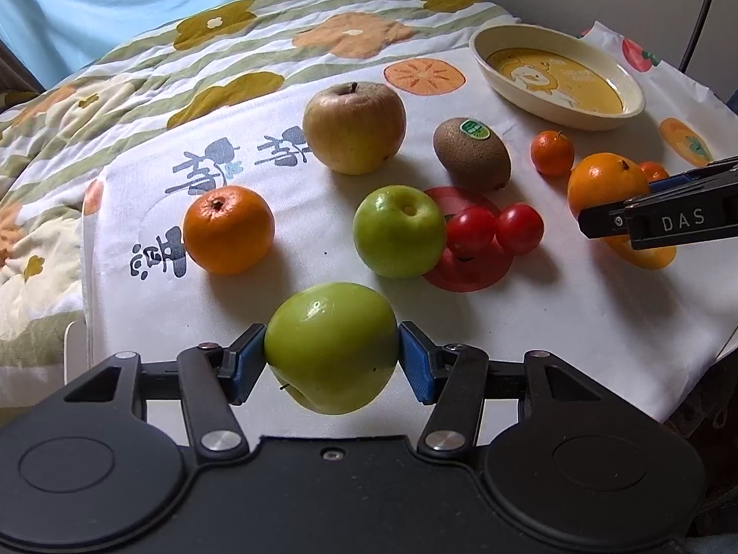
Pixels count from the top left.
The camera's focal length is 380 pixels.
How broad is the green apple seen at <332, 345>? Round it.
0.05 m
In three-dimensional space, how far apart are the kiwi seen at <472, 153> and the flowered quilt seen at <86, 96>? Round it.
approx 1.02 m
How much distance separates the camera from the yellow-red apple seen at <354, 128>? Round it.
The camera is 0.24 m from the yellow-red apple seen at <354, 128>.
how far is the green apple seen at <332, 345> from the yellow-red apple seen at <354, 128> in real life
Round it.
Roughly 0.16 m.
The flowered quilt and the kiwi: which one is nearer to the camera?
That's the kiwi.
